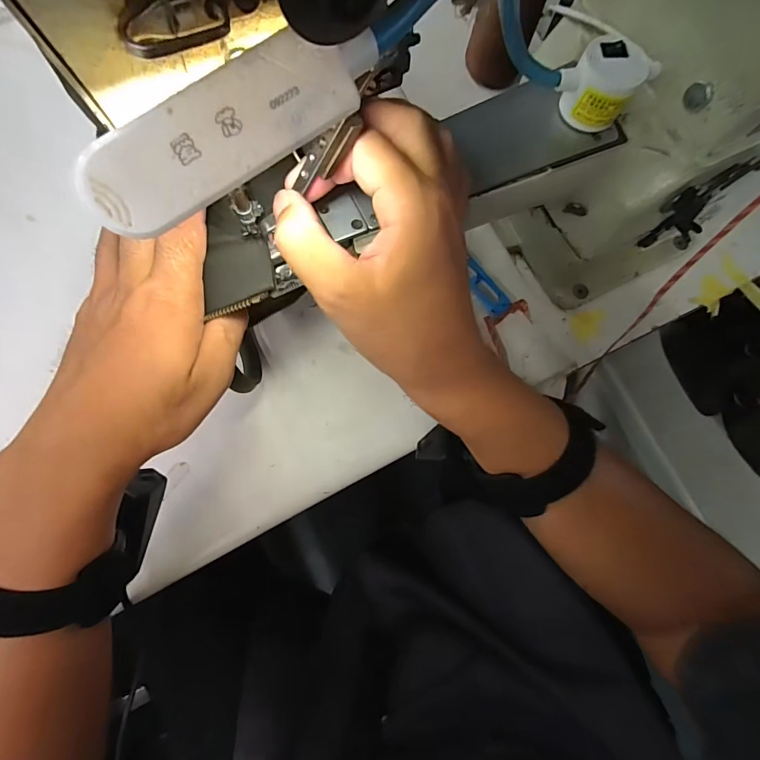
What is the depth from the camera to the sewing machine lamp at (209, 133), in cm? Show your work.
Edge pixels: (89, 207), (374, 36)
Actual size across the line of sight ≈ 8.9 cm
Size in pixels = √((374 - 89)² + (207 - 36)²) = 332 px
Focal length ≈ 400 px
Distance = focal length · actual size / size in pixels = 400 · 8.9 / 332 = 10.7 cm
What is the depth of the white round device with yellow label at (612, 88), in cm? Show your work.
Edge pixels: (635, 44), (564, 121)
Actual size across the line of sight ≈ 6.1 cm
Size in pixels = √((635 - 564)² + (121 - 44)²) = 105 px
Distance = focal length · actual size / size in pixels = 400 · 6.1 / 105 = 23.2 cm
